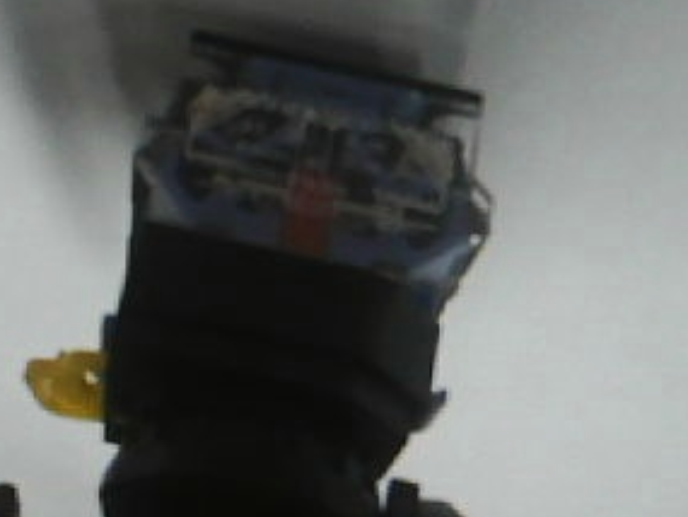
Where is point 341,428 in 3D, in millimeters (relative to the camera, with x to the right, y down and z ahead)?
(0, 16, 112)

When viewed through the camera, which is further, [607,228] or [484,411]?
[484,411]

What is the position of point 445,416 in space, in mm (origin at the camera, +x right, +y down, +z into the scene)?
(15, 23, 176)

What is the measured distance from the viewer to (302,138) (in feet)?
0.39

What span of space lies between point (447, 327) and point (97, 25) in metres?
0.06

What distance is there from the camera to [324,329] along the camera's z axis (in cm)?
11.0

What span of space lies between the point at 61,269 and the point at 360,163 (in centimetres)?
6.4

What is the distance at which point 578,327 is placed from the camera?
0.16m

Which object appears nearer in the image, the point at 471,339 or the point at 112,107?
the point at 112,107

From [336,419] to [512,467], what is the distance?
0.08m

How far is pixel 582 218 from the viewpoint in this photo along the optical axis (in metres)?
0.15

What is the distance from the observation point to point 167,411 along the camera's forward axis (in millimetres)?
110

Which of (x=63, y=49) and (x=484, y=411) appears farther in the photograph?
(x=484, y=411)

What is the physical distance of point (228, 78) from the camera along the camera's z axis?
0.12 metres

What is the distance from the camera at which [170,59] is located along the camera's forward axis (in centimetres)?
13.6

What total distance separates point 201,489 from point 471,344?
6.8cm

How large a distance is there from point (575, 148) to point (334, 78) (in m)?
0.03

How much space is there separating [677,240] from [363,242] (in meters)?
0.05

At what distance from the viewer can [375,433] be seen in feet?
0.37

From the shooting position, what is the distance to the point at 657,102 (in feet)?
0.44

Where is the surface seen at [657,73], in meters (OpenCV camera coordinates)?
(0.032, -0.019, 0.131)
